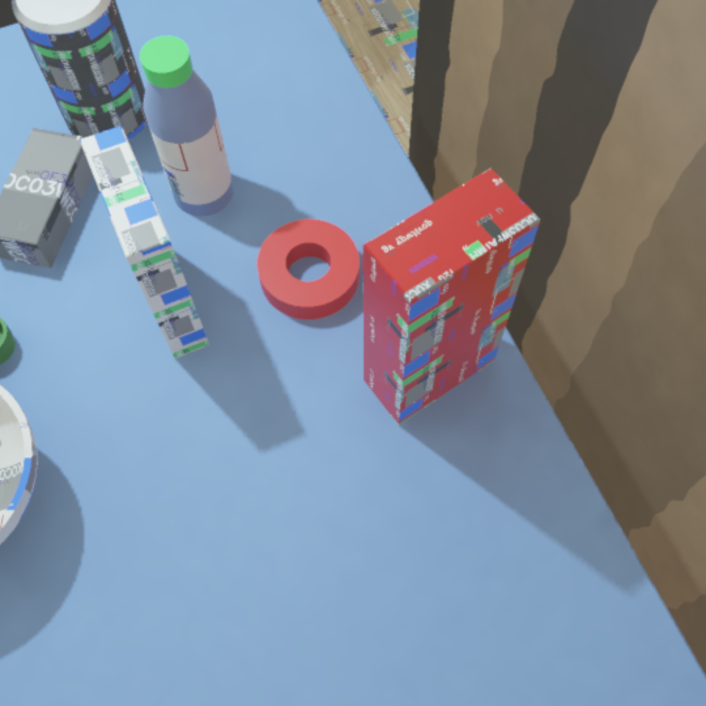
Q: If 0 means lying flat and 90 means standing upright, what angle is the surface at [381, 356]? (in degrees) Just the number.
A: 90
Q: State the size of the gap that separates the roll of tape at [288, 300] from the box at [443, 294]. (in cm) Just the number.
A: 5.4
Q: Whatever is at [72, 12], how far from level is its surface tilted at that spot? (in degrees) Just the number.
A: 0
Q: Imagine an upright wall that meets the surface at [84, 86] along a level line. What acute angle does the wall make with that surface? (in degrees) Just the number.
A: 0
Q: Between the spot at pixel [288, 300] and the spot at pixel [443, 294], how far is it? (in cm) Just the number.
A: 17.8
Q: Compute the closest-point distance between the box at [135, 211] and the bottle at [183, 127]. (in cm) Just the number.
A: 3.1
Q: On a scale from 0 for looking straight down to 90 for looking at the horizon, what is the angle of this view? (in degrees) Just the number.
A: 25
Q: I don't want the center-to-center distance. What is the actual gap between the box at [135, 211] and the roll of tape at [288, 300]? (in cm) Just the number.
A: 4.9
